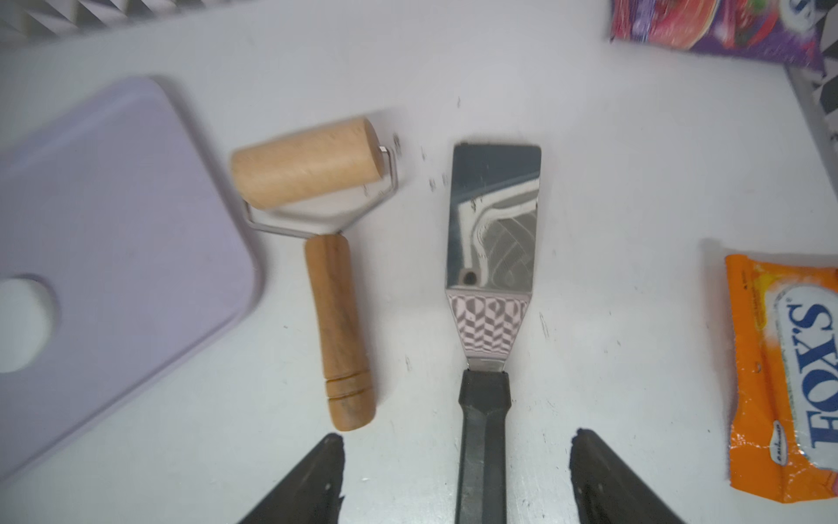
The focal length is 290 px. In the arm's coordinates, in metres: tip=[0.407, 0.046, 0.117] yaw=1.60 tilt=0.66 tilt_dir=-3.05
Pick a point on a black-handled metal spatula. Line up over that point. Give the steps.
Black-handled metal spatula: pixel (493, 218)
Spot straight below the gripper: (445, 384)
Offset right in the image ≈ 0.032 m
Offset up in the image ≈ 0.103 m
Image right, in the arm's axes = (cos(yaw), sin(yaw)) = (cos(1.60), sin(1.60)) = (-0.029, 1.000)
Image up, in the arm's axes = (-sin(yaw), cos(yaw)) = (-1.000, -0.029)
Move = offset right * image right + offset up * image up = 0.032 * (-0.029, 1.000) + 0.103 * (-1.000, -0.029) = (-0.104, 0.029) m
Target = tip + move = (0.407, 0.046) + (-0.104, 0.029) = (0.303, 0.075) m
Distance to move = sqrt((-0.104)^2 + 0.029^2) = 0.108 m
Lined up to begin with (within 0.02 m)? 0.108 >= 0.02, so no
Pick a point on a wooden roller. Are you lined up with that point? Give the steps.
Wooden roller: pixel (336, 317)
Spot straight below the gripper: (445, 384)
Offset right in the image ≈ -0.070 m
Offset up in the image ≈ 0.040 m
Image right, in the arm's axes = (cos(yaw), sin(yaw)) = (cos(1.60), sin(1.60)) = (-0.029, 1.000)
Image up, in the arm's axes = (-sin(yaw), cos(yaw)) = (-1.000, -0.029)
Move = offset right * image right + offset up * image up = -0.070 * (-0.029, 1.000) + 0.040 * (-1.000, -0.029) = (-0.038, -0.071) m
Target = tip + move = (0.407, 0.046) + (-0.038, -0.071) = (0.369, -0.025) m
Distance to move = sqrt((-0.038)^2 + (-0.071)^2) = 0.081 m
Lined up (within 0.02 m)? 0.081 >= 0.02, so no
